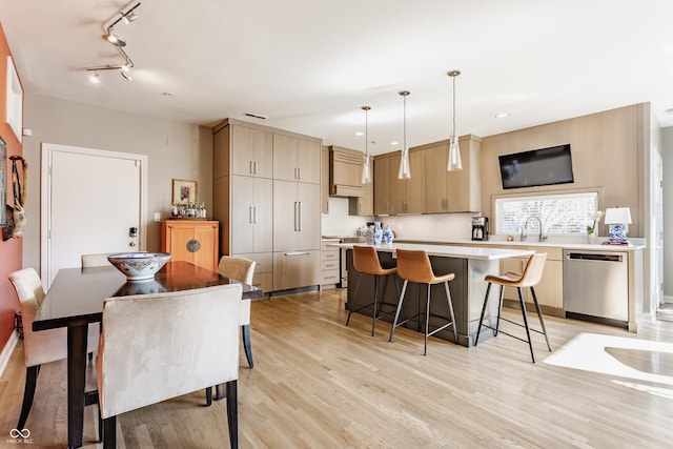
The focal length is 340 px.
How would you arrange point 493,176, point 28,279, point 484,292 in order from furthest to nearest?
point 493,176 > point 484,292 > point 28,279

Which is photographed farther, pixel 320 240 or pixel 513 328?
pixel 320 240

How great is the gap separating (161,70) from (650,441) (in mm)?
4315

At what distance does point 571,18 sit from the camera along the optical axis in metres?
2.35

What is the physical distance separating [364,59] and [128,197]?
3322 millimetres

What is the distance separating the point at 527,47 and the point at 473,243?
2782 mm

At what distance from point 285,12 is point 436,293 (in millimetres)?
2689

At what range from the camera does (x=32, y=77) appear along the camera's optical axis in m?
3.31

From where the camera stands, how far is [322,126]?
16.2 feet

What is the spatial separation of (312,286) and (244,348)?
272 centimetres

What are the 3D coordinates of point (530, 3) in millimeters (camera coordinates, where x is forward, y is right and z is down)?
(2199, 1246, -1418)

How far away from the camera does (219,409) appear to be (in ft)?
6.58

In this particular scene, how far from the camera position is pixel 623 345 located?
309 centimetres

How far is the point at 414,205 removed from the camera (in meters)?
6.09

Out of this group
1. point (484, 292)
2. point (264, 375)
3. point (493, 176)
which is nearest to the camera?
point (264, 375)

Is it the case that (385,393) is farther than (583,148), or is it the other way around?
(583,148)

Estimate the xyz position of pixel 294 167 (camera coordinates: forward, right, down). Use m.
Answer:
(5.28, -0.64, -0.88)

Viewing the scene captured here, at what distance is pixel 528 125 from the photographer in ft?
15.6

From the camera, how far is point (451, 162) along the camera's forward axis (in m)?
3.22

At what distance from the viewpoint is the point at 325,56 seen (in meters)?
2.91

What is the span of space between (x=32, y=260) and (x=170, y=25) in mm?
3028

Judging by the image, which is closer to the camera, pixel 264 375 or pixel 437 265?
pixel 264 375

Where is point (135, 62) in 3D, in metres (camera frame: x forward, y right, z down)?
(3.02, -1.77, -1.43)
